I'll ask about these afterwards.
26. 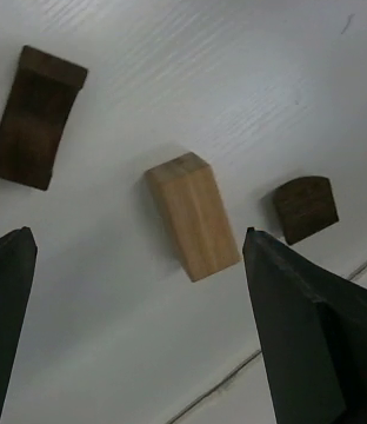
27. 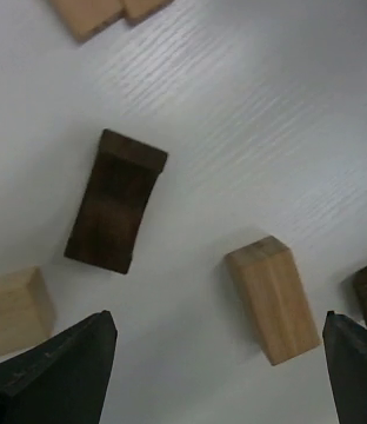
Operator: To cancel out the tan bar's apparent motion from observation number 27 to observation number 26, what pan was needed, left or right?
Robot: left
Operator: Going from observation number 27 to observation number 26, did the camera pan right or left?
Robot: right
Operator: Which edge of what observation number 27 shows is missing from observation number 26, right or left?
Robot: left
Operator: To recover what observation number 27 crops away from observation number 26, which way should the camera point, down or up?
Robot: down
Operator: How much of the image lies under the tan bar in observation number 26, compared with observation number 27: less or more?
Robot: more
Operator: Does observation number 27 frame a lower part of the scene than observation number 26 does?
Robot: no
